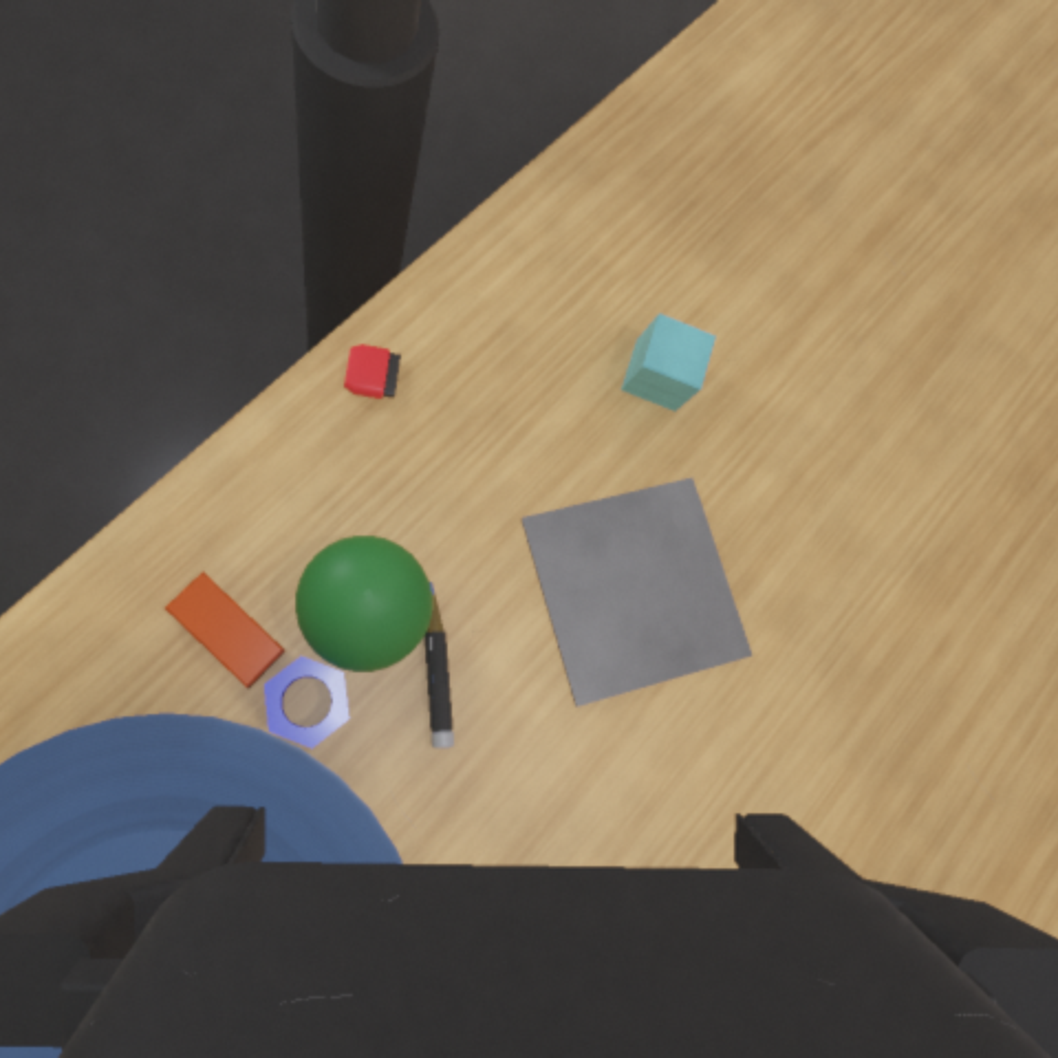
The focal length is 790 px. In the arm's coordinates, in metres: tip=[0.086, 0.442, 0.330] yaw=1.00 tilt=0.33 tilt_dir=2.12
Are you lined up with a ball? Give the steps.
Ball: at (364, 602)
Spot straight below the gripper: (389, 755)
Gap right in the image ≈ -0.018 m
Gap up in the image ≈ 0.068 m
Image right, in the arm's axes = (cos(yaw), sin(yaw)) = (cos(1.00), sin(1.00)) = (0.540, 0.841)
Image up, in the arm's axes = (-sin(yaw), cos(yaw)) = (-0.841, 0.540)
Move = gap right × image right + gap up × image up = -0.018 × (0.540, 0.841) + 0.068 × (-0.841, 0.540) = (-0.067, 0.022) m
Goal = tip + move = (0.086, 0.442) + (-0.067, 0.022) = (0.019, 0.464) m
Distance to move = √((-0.067)² + 0.022²) = 0.071 m
Lined up (within 0.02 m)? 0.071 ≥ 0.02, so no
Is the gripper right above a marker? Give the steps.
Marker: at (439, 679)
Spot straight below the gripper: (389, 755)
Gap right in the image ≈ 0.024 m
Gap up in the image ≈ 0.038 m
Image right, in the arm's axes = (cos(yaw), sin(yaw)) = (cos(1.00), sin(1.00)) = (0.540, 0.841)
Image up, in the arm's axes = (-sin(yaw), cos(yaw)) = (-0.841, 0.540)
Move = gap right × image right + gap up × image up = 0.024 × (0.540, 0.841) + 0.038 × (-0.841, 0.540) = (-0.019, 0.041) m
Goal = tip + move = (0.086, 0.442) + (-0.019, 0.041) = (0.067, 0.483) m
Distance to move = √((-0.019)² + 0.041²) = 0.045 m
Lined up (within 0.02 m)? 0.045 ≥ 0.02, so no
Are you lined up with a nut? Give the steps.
Nut: at (276, 695)
Spot straight below the gripper: (389, 755)
Gap right in the image ≈ -0.057 m
Gap up in the image ≈ 0.029 m
Image right, in the arm's axes = (cos(yaw), sin(yaw)) = (cos(1.00), sin(1.00)) = (0.540, 0.841)
Image up, in the arm's axes = (-sin(yaw), cos(yaw)) = (-0.841, 0.540)
Move = gap right × image right + gap up × image up = -0.057 × (0.540, 0.841) + 0.029 × (-0.841, 0.540) = (-0.055, -0.032) m
Goal = tip + move = (0.086, 0.442) + (-0.055, -0.032) = (0.031, 0.410) m
Distance to move = √((-0.055)² + (-0.032)²) = 0.064 m
Lined up (within 0.02 m)? 0.064 ≥ 0.02, so no
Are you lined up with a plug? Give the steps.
Plug: at (371, 371)
Spot straight below the gripper: (389, 755)
Gap right in the image ≈ -0.015 m
Gap up in the image ≈ 0.205 m
Image right, in the arm's axes = (cos(yaw), sin(yaw)) = (cos(1.00), sin(1.00)) = (0.540, 0.841)
Image up, in the arm's axes = (-sin(yaw), cos(yaw)) = (-0.841, 0.540)
Move = gap right × image right + gap up × image up = -0.015 × (0.540, 0.841) + 0.205 × (-0.841, 0.540) = (-0.181, 0.098) m
Goal = tip + move = (0.086, 0.442) + (-0.181, 0.098) = (-0.095, 0.540) m
Distance to move = √((-0.181)² + 0.098²) = 0.206 m
Lined up (within 0.02 m)? 0.206 ≥ 0.02, so no
